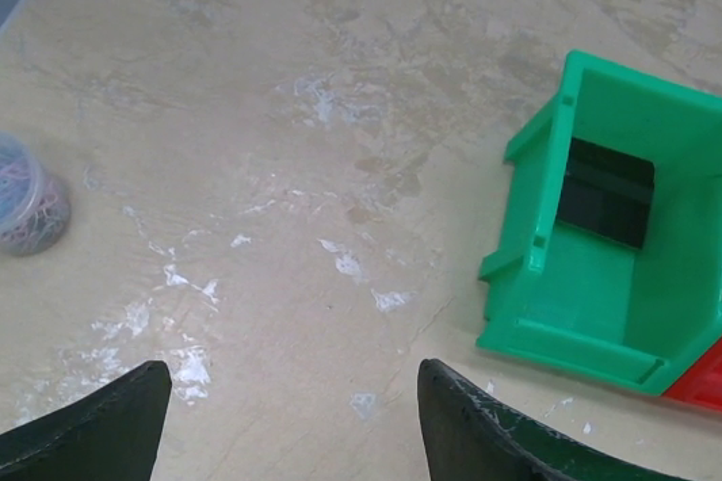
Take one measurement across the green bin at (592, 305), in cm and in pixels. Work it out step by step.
True size ≈ 18.4 cm
Edge pixels: (580, 373), (663, 80)
Apparent size = √((663 - 580)² + (373 - 80)²) = 305 px
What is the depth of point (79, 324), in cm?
33.1
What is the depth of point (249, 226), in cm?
35.3
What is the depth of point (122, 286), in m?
0.338
